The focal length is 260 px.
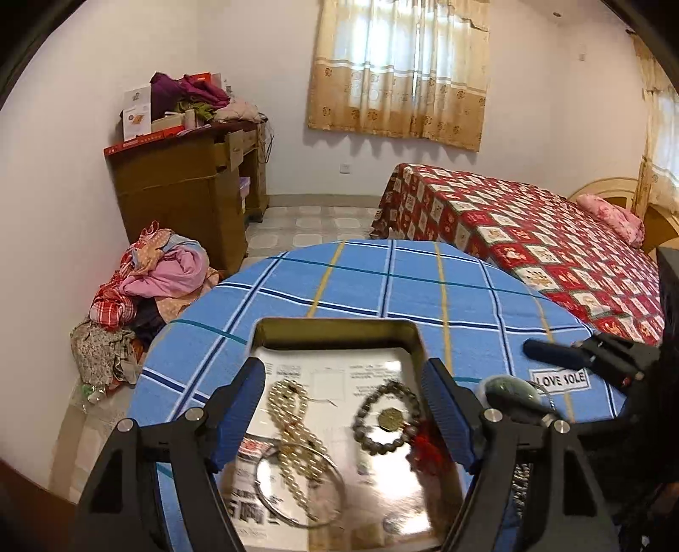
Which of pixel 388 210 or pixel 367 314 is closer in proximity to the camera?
pixel 367 314

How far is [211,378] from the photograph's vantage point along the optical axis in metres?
0.209

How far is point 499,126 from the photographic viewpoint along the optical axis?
169.3 cm

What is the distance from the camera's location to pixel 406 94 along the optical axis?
5.112 feet

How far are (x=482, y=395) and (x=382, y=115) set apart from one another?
6.823 ft

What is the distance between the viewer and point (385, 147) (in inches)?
75.38

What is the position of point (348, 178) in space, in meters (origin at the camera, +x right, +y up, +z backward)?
(0.047, 0.969, -2.080)

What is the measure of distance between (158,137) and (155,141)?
0.045 metres

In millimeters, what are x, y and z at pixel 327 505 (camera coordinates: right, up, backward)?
(-11, -149, -139)

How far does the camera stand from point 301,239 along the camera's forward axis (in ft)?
5.625

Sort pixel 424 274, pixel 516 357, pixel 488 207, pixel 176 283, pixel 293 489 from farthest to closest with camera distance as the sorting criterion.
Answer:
1. pixel 176 283
2. pixel 488 207
3. pixel 424 274
4. pixel 516 357
5. pixel 293 489

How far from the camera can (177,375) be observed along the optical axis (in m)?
0.203

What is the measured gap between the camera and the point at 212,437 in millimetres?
65

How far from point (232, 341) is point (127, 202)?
1198 mm

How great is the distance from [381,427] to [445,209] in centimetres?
75.0

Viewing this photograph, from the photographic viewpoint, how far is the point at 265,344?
0.244 meters

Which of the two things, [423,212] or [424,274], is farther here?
[423,212]

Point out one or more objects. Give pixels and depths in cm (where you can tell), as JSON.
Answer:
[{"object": "pearl necklace", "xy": [293, 424]}, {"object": "dark bead bracelet", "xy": [386, 420]}, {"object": "LOVE SOLE label", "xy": [559, 380], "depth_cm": 21.7}, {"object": "wooden desk", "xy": [186, 191], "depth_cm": 90.7}, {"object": "bed", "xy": [530, 237], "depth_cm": 55.3}, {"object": "silver bangle", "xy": [296, 488]}]
